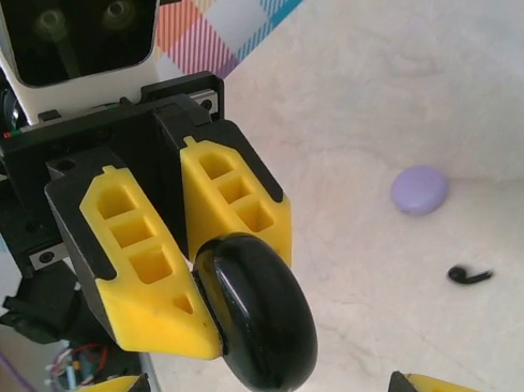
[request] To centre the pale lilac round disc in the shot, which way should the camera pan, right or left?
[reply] right
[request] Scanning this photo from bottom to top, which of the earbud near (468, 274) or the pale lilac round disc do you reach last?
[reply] the pale lilac round disc
